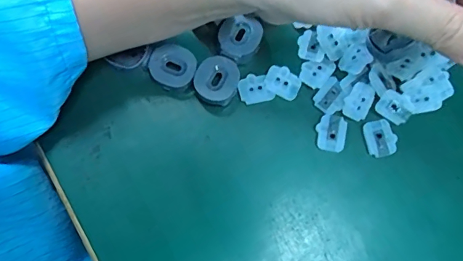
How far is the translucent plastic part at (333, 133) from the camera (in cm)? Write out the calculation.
Edge pixels: (331, 114), (331, 152)
Physical size ≈ 2.3 cm
Size in the image = 152 - 114 = 38 px
Focal length ≈ 420 px
Depth = focal length × physical size / size in the image = 420 × 2.3 / 38 = 25.4 cm
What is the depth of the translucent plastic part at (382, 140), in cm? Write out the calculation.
Edge pixels: (377, 120), (386, 156)
Physical size ≈ 2.3 cm
Size in the image = √((386 - 377)² + (156 - 120)²) = 37 px
Depth = focal length × physical size / size in the image = 420 × 2.3 / 37 = 26.1 cm
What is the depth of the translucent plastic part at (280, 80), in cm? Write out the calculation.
Edge pixels: (266, 73), (299, 89)
Physical size ≈ 2.2 cm
Size in the image = √((299 - 266)² + (89 - 73)²) = 37 px
Depth = focal length × physical size / size in the image = 420 × 2.2 / 37 = 25.0 cm
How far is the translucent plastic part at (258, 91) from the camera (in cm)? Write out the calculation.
Edge pixels: (239, 94), (275, 94)
Physical size ≈ 2.2 cm
Size in the image = 275 - 239 = 36 px
Depth = focal length × physical size / size in the image = 420 × 2.2 / 36 = 25.7 cm
